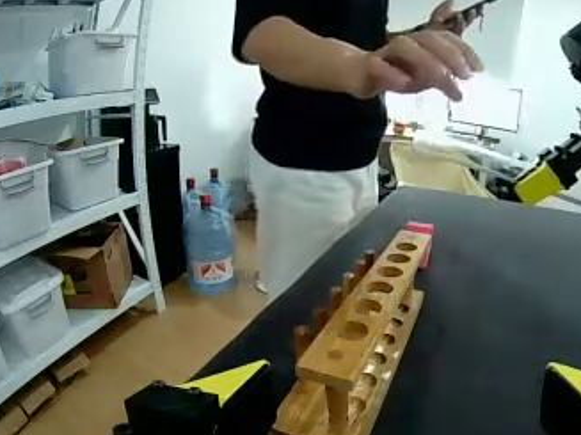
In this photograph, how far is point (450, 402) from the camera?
0.256m

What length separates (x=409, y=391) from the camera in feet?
0.900

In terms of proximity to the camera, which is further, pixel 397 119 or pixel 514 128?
pixel 397 119

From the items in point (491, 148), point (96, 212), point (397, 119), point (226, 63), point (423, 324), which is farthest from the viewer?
point (397, 119)

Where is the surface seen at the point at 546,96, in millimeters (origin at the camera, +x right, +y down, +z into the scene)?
(1794, -931, 2160)

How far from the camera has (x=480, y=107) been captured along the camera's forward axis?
2.422 meters

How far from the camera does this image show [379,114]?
0.776 meters

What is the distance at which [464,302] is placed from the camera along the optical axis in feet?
1.323

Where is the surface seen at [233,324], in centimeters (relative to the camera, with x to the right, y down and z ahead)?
(-27.5, 47.0, 164.8)

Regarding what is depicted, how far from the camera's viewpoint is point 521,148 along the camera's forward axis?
7.722 ft

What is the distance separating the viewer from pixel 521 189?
0.255 m

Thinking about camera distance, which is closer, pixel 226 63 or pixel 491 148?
pixel 491 148

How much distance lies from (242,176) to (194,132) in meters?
0.645

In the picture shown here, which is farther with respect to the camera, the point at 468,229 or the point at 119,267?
the point at 119,267

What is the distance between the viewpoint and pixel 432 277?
1.532 ft

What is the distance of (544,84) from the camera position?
214.3cm

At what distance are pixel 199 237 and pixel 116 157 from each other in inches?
23.31

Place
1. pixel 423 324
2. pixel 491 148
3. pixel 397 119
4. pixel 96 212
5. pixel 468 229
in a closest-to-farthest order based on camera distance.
pixel 423 324 < pixel 468 229 < pixel 96 212 < pixel 491 148 < pixel 397 119

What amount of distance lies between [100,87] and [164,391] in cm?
147.6

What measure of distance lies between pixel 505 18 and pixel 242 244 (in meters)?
2.490

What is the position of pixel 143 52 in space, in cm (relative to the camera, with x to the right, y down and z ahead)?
(-64.4, -64.8, 134.4)

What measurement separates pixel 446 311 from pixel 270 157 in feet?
1.569

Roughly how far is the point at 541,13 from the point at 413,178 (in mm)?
1669
